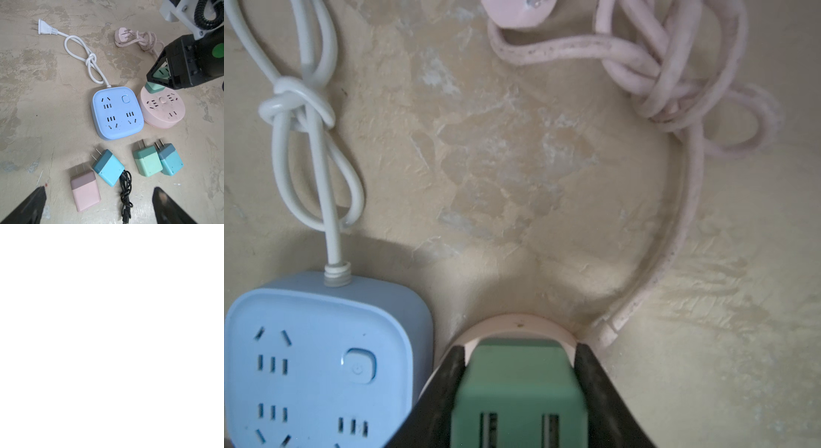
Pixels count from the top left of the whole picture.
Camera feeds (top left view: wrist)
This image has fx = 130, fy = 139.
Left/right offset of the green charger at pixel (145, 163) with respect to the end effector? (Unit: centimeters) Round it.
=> Just about 9 cm right.
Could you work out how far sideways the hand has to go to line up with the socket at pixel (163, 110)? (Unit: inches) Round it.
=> Looks like 6 in right.
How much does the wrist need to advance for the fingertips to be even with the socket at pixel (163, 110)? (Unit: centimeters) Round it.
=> The socket at pixel (163, 110) is 18 cm ahead.
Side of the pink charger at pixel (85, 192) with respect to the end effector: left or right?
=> Should be left.
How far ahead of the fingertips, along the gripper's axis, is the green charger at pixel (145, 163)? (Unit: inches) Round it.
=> The green charger at pixel (145, 163): 4 in.
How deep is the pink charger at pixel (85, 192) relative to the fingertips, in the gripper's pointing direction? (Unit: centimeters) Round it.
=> 6 cm forward.
